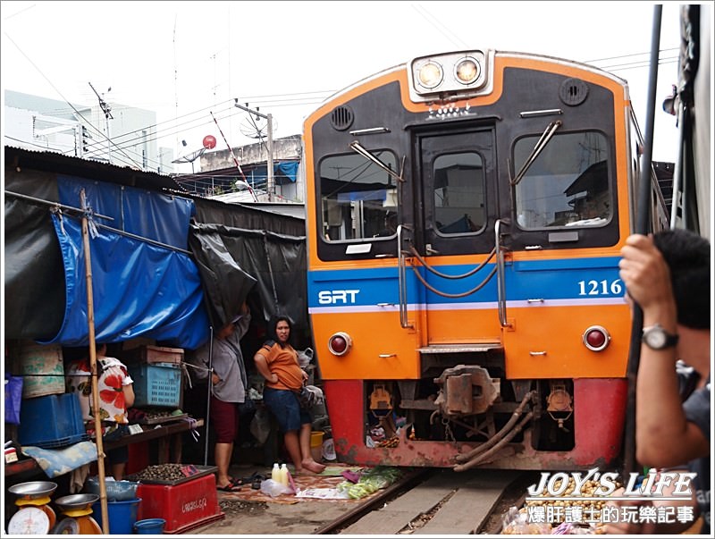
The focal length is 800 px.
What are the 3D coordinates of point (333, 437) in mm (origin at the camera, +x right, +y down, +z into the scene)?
(-212, 1503, 7180)

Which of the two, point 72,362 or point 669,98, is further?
point 72,362

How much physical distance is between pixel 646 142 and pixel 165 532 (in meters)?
4.51

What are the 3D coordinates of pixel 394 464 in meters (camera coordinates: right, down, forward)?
(0.32, 1.66, 6.82)

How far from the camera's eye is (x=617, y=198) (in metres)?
6.36

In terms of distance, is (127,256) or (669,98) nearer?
(669,98)

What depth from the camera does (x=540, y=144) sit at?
256 inches

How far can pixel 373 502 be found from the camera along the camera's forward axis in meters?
6.53

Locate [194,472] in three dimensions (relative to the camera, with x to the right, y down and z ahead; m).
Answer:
(-1.33, 1.65, 6.54)

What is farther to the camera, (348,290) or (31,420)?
(348,290)

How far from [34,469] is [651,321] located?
456 centimetres

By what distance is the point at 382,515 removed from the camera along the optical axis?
618 centimetres

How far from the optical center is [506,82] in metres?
6.70

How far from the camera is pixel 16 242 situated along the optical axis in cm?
562

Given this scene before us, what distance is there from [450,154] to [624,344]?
2.13m

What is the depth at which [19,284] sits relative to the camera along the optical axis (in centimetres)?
553

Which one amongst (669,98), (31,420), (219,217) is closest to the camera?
(669,98)

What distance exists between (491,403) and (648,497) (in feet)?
11.4

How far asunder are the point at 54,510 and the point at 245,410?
3.03 metres

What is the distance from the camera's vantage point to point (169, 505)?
609 cm

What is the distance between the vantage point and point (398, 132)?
6973mm

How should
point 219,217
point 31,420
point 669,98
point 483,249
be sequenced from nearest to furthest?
point 669,98, point 31,420, point 483,249, point 219,217

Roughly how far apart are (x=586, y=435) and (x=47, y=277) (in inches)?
169
